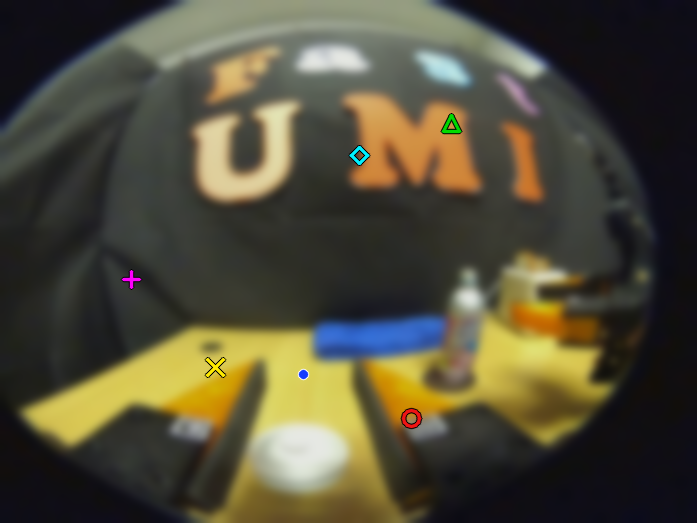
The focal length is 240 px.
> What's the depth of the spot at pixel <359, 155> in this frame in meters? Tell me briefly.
It's 0.533 m away.
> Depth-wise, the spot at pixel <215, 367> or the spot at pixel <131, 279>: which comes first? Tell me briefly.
That's the spot at pixel <215, 367>.
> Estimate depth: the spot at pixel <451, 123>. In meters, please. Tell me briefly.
About 0.514 m from the camera.
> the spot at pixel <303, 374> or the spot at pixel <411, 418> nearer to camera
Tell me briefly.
That's the spot at pixel <411, 418>.
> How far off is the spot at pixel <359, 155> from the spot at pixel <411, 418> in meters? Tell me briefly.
Best guess: 0.593 m.
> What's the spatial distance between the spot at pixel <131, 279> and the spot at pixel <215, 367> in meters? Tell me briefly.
roughly 0.438 m
